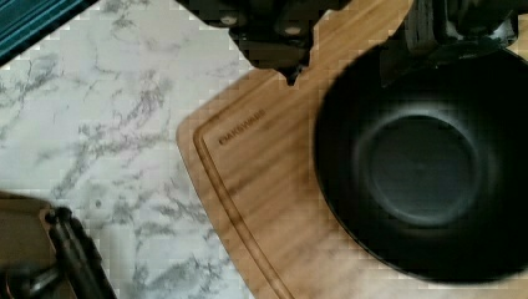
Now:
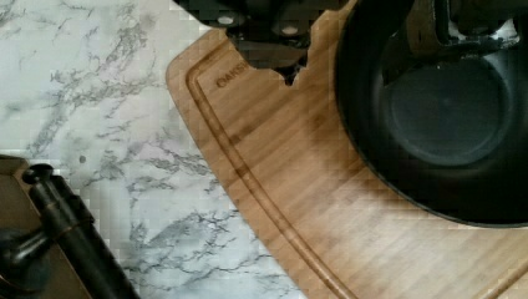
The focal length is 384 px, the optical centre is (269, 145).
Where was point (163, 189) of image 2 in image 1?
[166, 235]
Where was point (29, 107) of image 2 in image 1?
[57, 155]
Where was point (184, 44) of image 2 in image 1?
[195, 105]
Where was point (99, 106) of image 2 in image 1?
[117, 157]
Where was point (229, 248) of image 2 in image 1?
[222, 296]
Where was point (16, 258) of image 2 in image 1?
[32, 290]
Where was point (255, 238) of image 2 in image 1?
[245, 287]
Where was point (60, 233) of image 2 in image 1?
[71, 269]
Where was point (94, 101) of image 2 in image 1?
[113, 152]
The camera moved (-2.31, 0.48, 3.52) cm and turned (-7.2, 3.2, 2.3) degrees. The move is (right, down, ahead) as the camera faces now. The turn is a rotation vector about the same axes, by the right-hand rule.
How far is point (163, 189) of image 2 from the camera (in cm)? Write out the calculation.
Same point in image 1: (166, 235)
Lens distortion: small
Without the rotation = (166, 235) rotated by (7.2, -3.2, -2.3) degrees = (148, 191)
Disparity in x = 148 - 163 = -15 px
Pixels from centre = 148 - 269 = -121 px
Depth = (focal length * move right - pixels from centre * move ahead) / disparity = (384 * (-2.31) - (-121) * 3.52) / (-15) = (-887.04 - (-425.92)) / (-15) = -461.12 / (-15) = 30.7 cm
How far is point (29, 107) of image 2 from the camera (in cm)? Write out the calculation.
Same point in image 1: (57, 155)
Lens distortion: small
Without the rotation = (57, 155) rotated by (7.2, -3.2, -2.3) degrees = (27, 115)
Disparity in y = 115 - 107 = 8 px, too small to triangulate
Depth ~ 33.9 cm
